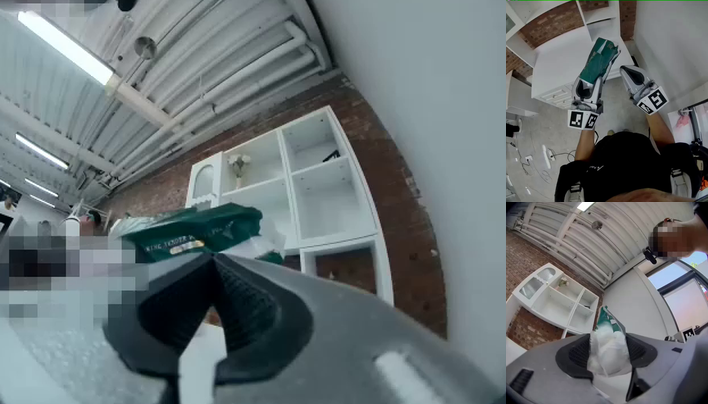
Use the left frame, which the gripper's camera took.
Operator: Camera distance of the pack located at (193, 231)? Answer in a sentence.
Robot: From the viewpoint of this photo, the pack located at (193, 231) is 15.3 cm away.
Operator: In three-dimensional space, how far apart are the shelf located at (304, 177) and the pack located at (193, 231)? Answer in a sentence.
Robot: As the crow flies, the shelf located at (304, 177) to the pack located at (193, 231) is 76.2 cm.
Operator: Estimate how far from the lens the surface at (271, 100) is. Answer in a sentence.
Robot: The camera's distance to the surface at (271, 100) comes out to 146.5 cm.
